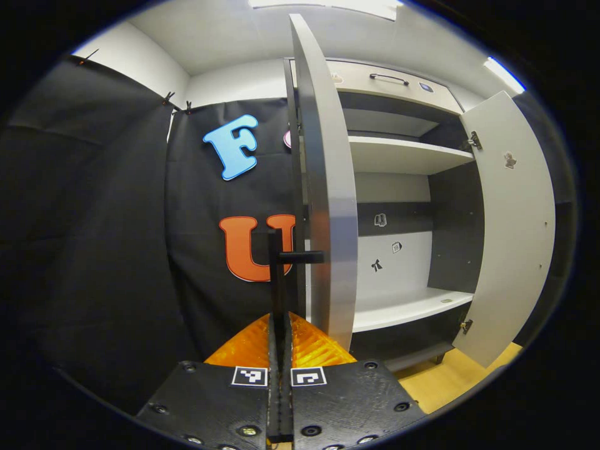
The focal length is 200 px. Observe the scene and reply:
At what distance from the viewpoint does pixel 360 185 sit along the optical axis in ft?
2.028

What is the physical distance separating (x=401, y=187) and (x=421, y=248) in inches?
10.01

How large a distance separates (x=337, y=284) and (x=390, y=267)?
597mm

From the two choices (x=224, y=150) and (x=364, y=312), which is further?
(x=224, y=150)

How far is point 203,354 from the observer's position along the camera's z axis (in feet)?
2.322

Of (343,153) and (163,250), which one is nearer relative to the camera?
(343,153)

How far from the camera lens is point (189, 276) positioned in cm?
71.5

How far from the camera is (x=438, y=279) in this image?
56.5 cm

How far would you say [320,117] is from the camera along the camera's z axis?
12.0 centimetres

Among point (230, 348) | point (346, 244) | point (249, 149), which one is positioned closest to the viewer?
point (230, 348)

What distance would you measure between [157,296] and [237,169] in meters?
0.684

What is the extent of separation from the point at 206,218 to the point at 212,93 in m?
1.036

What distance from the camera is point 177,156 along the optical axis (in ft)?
2.402

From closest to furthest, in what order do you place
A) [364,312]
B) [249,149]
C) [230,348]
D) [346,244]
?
[230,348]
[346,244]
[364,312]
[249,149]

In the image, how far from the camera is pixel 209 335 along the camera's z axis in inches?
28.12

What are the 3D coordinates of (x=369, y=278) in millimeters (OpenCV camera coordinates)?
(235, 202, 623)

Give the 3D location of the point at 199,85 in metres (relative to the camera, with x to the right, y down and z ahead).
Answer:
(-0.710, -1.190, 0.993)

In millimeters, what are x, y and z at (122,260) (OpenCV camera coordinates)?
(-611, 141, 479)

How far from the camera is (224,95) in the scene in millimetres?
965

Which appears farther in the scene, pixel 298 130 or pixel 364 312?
pixel 364 312

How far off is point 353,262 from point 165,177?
3.009 feet

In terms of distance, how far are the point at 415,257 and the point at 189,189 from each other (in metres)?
0.935

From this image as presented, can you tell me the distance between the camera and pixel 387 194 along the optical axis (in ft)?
2.037
